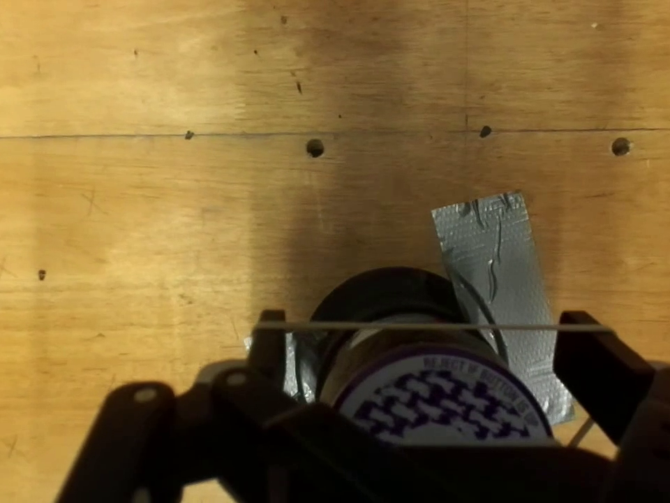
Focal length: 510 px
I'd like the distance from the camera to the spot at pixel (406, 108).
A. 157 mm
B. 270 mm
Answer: B
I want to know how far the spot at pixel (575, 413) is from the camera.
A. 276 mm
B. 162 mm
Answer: A
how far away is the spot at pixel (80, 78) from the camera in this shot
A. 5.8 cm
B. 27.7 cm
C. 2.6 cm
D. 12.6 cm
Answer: B
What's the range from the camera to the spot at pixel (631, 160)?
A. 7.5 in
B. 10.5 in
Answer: B
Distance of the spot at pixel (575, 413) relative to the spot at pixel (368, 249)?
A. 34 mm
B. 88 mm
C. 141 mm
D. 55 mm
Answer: C
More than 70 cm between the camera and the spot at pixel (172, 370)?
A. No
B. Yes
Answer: A
